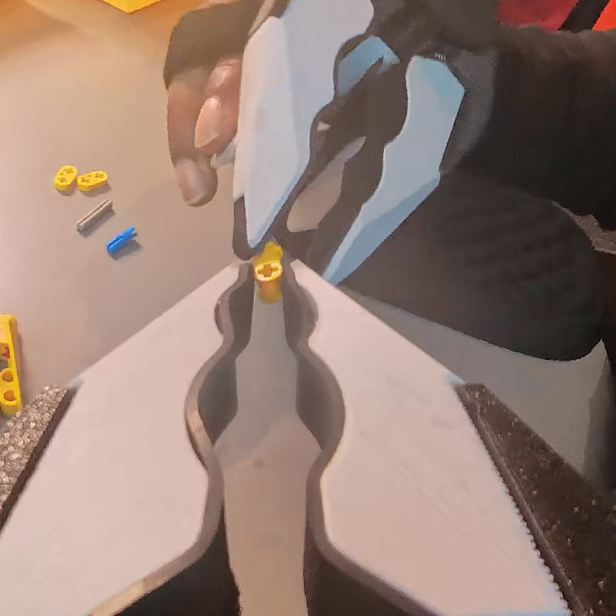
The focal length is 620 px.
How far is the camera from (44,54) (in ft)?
1.19

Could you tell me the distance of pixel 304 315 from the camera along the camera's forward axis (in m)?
0.12

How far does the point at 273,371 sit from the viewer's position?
0.25 m

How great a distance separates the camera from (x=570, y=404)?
291mm

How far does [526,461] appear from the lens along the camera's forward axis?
8.4 centimetres

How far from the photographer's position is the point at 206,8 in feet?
0.68

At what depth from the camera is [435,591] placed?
6.6 cm
